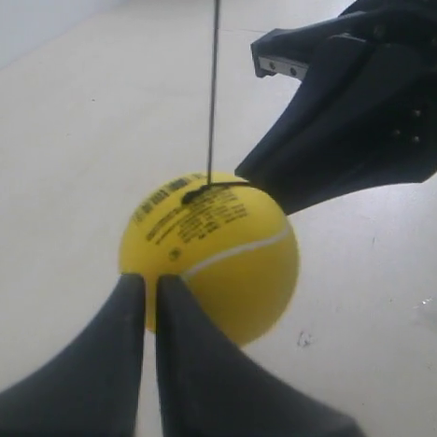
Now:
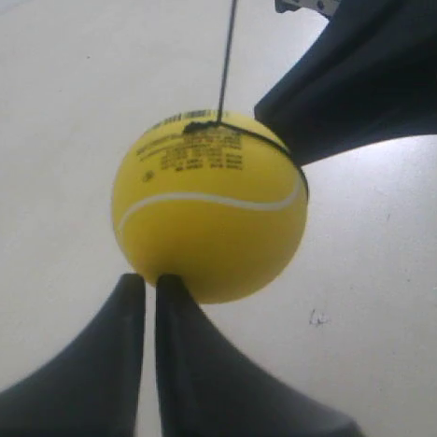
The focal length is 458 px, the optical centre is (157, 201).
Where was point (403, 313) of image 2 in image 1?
[386, 331]
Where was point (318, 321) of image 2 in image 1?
[306, 342]
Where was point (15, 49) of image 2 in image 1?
[26, 99]
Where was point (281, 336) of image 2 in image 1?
[272, 357]
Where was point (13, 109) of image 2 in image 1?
[25, 156]
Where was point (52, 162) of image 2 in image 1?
[61, 203]
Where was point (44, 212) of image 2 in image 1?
[54, 250]
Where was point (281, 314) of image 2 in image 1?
[272, 336]
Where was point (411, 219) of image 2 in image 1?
[393, 244]
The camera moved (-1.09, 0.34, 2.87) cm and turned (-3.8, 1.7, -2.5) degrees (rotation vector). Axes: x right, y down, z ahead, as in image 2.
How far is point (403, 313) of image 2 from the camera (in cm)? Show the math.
Match in image 1: (386, 331)
Lens distortion: small
Corrected for the turn = (386, 331) rotated by (3.8, -1.7, 2.5) degrees = (361, 306)
Parallax in x = 361 - 403 = -42 px
Pixels from centre = 361 - 157 = 204 px
Depth = (focal length · move right - pixels from centre · move ahead) / parallax = (458 · (-1.09) - 204 · 2.87) / (-42) = (-499.22 - 585.48) / (-42) = -1084.7 / (-42) = 25.8 cm
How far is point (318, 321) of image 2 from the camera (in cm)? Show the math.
Match in image 1: (306, 342)
Lens distortion: small
Corrected for the turn = (306, 342) rotated by (3.8, -1.7, 2.5) degrees = (283, 314)
Parallax in x = 283 - 318 = -35 px
Pixels from centre = 283 - 157 = 126 px
Depth = (focal length · move right - pixels from centre · move ahead) / parallax = (458 · (-1.09) - 126 · 2.87) / (-35) = (-499.22 - 361.62) / (-35) = -860.84 / (-35) = 24.6 cm
